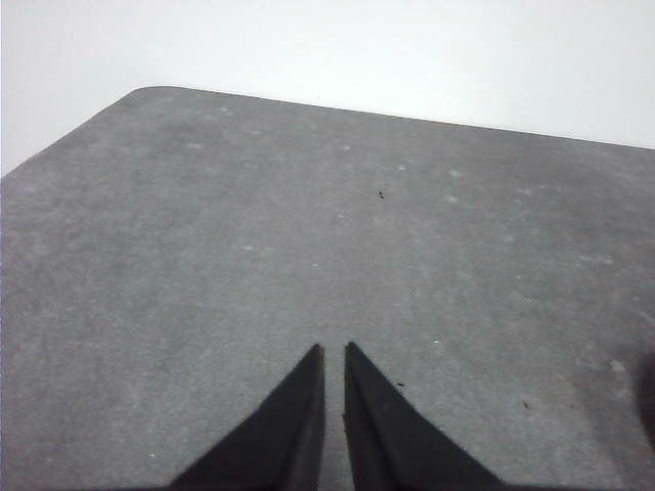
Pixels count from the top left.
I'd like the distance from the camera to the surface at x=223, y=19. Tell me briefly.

The depth is 63.4 cm.

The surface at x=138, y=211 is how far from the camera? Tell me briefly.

39.1 cm from the camera.

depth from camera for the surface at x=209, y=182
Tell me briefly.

Roughly 45.0 cm from the viewpoint.

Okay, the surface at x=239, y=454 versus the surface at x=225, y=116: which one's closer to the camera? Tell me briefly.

The surface at x=239, y=454 is nearer.

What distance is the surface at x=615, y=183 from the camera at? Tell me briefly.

58.2 cm, roughly.

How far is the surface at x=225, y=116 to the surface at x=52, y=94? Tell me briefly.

Just about 28.7 cm.

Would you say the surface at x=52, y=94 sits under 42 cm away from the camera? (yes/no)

no

